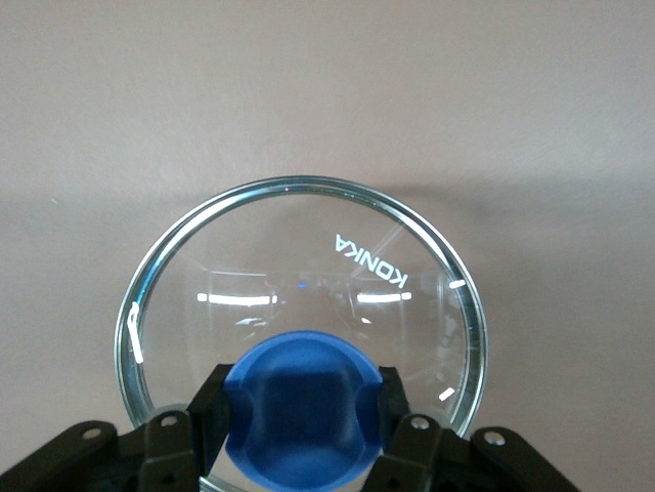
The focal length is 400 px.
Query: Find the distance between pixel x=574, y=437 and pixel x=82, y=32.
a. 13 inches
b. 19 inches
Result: b
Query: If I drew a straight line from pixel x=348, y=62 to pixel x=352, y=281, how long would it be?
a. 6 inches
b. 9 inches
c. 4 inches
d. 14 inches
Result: a
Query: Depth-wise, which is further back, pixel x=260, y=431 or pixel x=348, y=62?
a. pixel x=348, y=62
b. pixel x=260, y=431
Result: a
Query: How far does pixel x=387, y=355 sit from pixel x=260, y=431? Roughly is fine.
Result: 6 inches
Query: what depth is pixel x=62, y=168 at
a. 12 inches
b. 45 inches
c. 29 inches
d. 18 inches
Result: a
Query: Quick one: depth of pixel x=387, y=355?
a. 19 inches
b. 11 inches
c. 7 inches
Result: b
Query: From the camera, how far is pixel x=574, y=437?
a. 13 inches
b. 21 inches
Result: a
